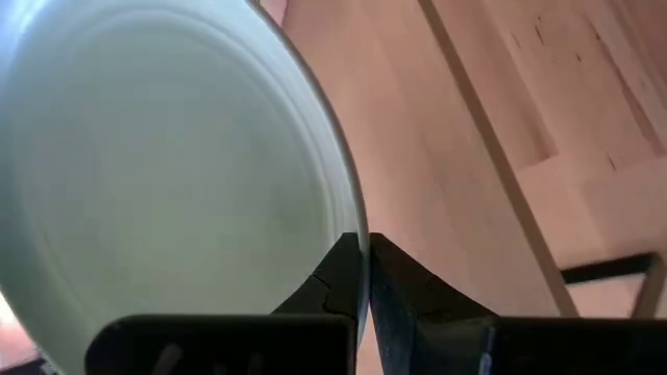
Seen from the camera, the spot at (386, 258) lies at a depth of 8.4 centimetres.
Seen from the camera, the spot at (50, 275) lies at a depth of 16.4 centimetres.
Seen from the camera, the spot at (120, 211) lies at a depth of 15.0 centimetres.
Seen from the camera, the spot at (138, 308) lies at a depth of 15.6 centimetres.
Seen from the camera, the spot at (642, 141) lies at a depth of 19.2 centimetres.
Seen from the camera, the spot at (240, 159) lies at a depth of 12.4 centimetres.
